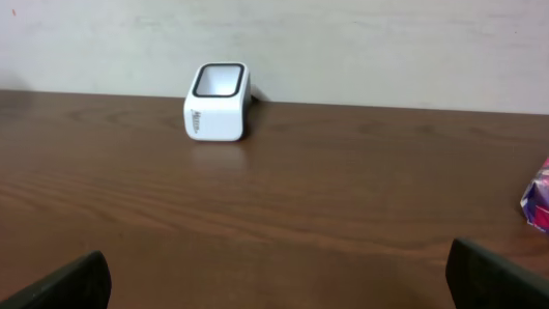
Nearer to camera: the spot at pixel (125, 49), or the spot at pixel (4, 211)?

The spot at pixel (4, 211).

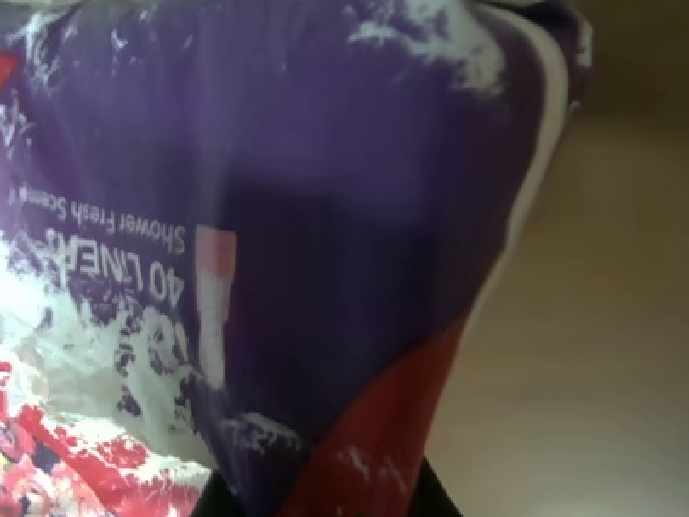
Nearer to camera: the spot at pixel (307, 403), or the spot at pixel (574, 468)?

The spot at pixel (307, 403).

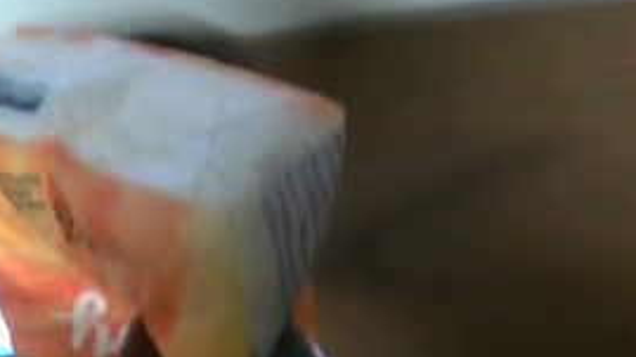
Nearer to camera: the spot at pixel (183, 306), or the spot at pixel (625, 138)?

The spot at pixel (183, 306).

